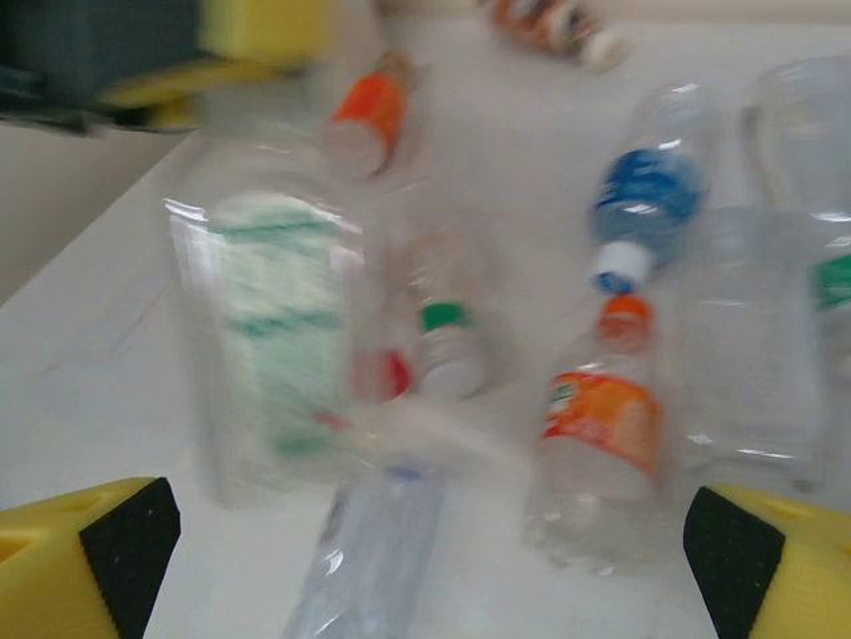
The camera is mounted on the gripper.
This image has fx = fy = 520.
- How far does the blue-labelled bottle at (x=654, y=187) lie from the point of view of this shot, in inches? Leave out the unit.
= 12.3
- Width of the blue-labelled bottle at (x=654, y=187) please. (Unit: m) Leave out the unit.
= 0.061
